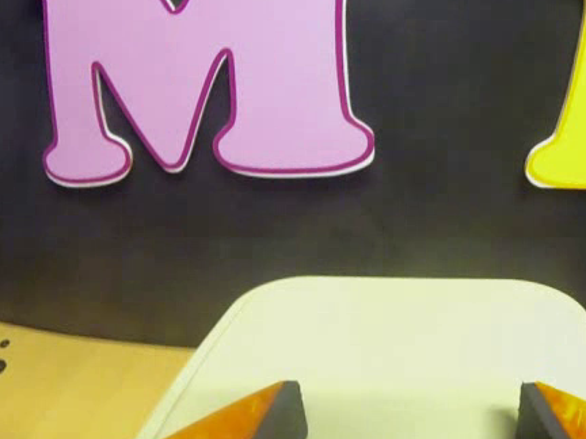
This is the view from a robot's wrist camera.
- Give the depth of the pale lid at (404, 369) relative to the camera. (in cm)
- around 18.9 cm
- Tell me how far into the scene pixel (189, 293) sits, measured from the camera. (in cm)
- around 53.0 cm
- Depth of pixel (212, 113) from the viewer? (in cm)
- around 38.7 cm
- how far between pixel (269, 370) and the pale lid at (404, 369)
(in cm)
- around 6.5 cm
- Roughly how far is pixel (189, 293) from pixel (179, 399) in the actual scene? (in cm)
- around 35.6 cm
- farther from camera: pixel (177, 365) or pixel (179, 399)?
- pixel (177, 365)
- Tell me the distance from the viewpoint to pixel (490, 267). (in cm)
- around 45.2 cm
